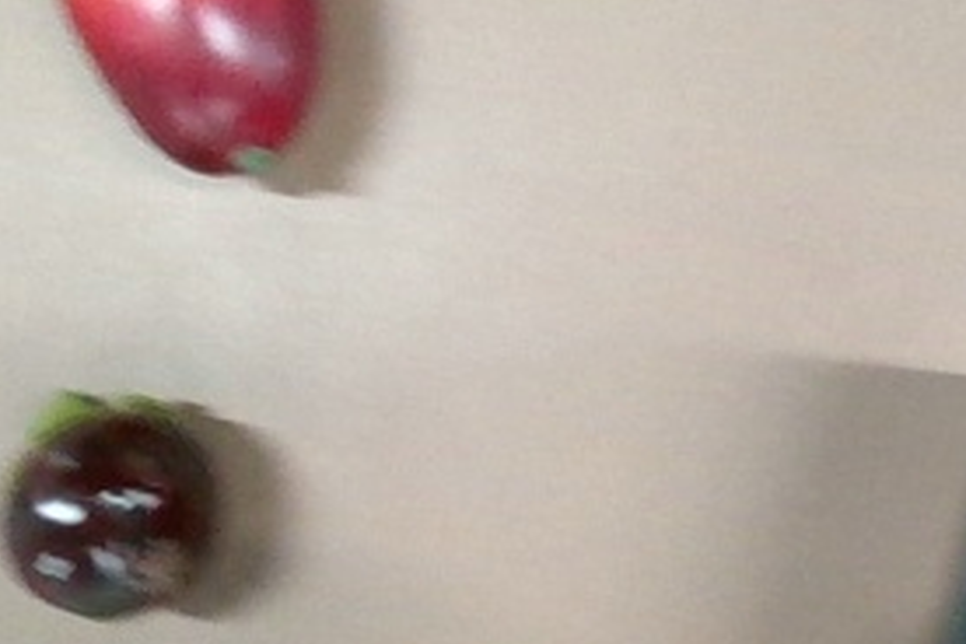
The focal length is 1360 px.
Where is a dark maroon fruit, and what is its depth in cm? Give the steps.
Location: (106, 512)
Edge pixels: (103, 618), (116, 405)
Apparent span = √((116 − 103)² + (618 − 405)²) = 213 px
True span ≈ 5.9 cm
Depth = focal length × true span ÷ apparent span = 1360 × 5.9 ÷ 213 = 37.7 cm
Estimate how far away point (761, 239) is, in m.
0.383
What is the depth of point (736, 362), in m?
0.387
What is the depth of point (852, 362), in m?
0.383
